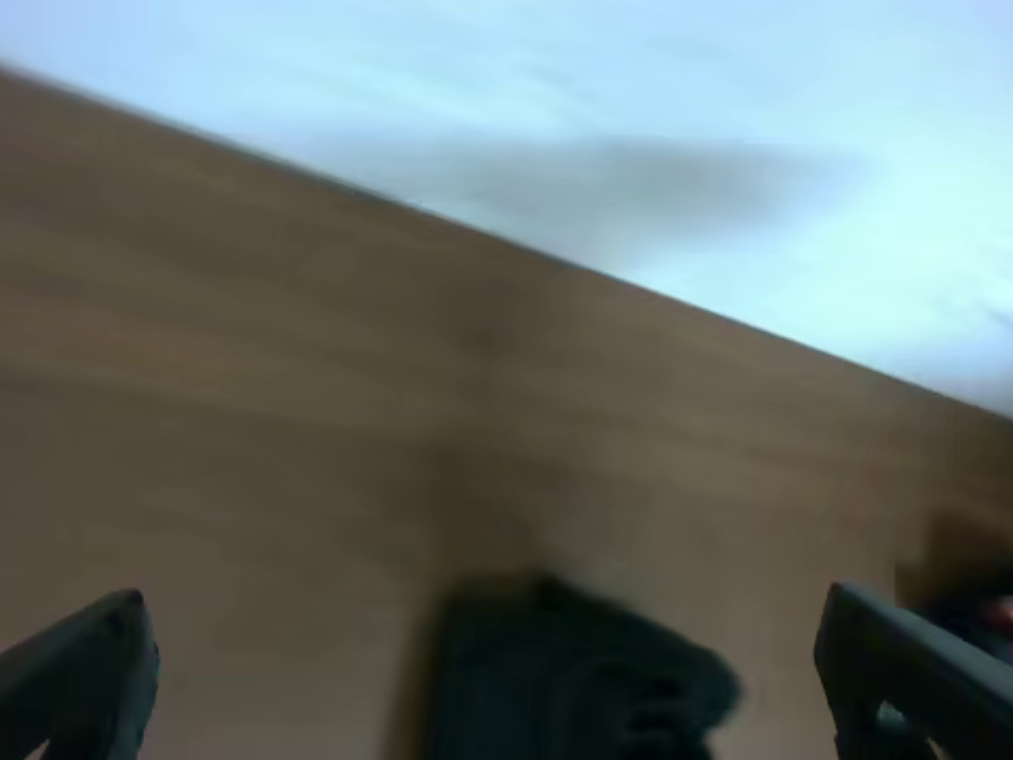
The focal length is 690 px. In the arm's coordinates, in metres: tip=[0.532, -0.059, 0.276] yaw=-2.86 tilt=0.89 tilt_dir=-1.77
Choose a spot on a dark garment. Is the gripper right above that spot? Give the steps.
Dark garment: at (570, 682)
Spot straight below the gripper: (193, 601)
Gap right in the picture ≈ 0.219 m
Gap up in the picture ≈ -0.045 m
Picture right, in the arm's axes = (cos(yaw), sin(yaw)) = (cos(-2.86), sin(-2.86)) = (-0.961, -0.278)
Picture up, in the arm's axes = (-sin(yaw), cos(yaw)) = (0.278, -0.961)
Move = gap right · picture right + gap up · picture up = 0.219 · (-0.961, -0.278) + (-0.045) · (0.278, -0.961) = (-0.223, -0.018) m
Goal = tip + move = (0.532, -0.059) + (-0.223, -0.018) = (0.309, -0.077) m
Distance to move = √((-0.223)² + (-0.018)²) = 0.224 m
Lined up (within 0.02 m)? 0.224 ≥ 0.02, so no
